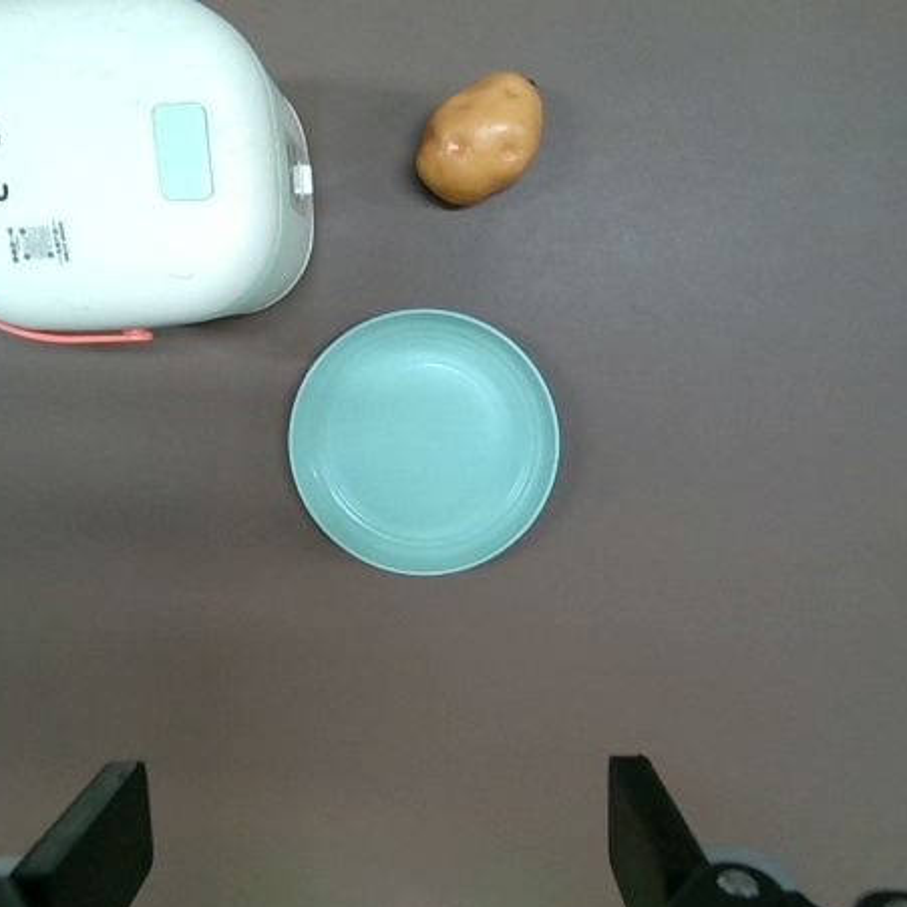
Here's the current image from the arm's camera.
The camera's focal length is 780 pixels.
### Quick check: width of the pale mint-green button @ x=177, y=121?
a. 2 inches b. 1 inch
b

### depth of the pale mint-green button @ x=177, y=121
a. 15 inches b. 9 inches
a

